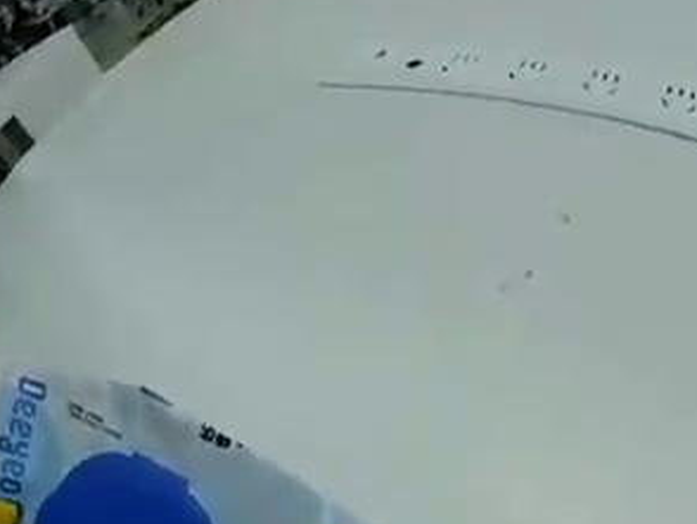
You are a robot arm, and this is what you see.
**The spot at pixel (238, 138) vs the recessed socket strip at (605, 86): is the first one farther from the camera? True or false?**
True

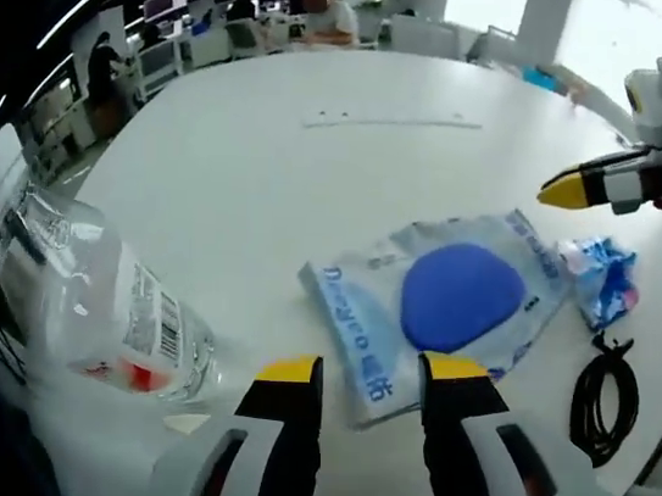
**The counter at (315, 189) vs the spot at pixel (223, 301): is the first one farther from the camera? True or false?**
True

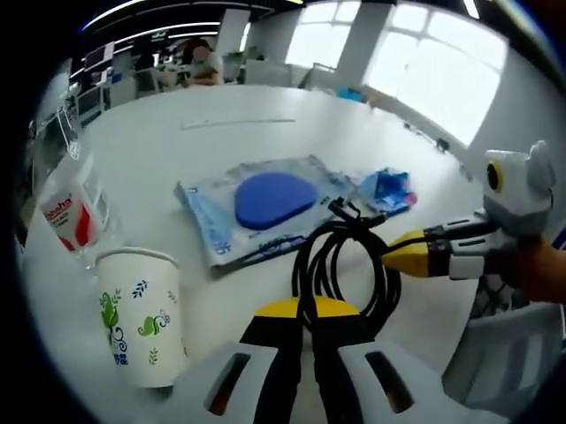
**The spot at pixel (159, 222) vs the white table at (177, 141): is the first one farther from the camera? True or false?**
False

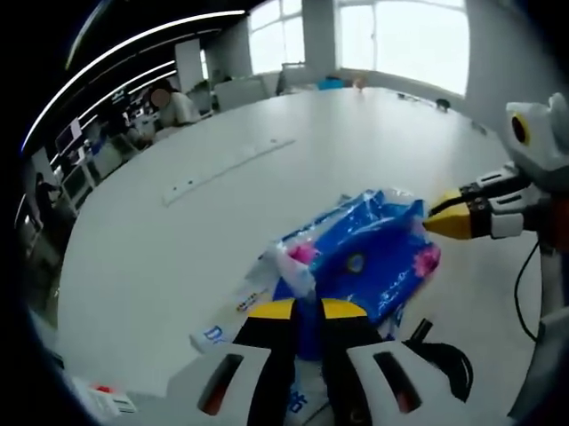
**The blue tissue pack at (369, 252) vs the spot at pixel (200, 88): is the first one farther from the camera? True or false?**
False

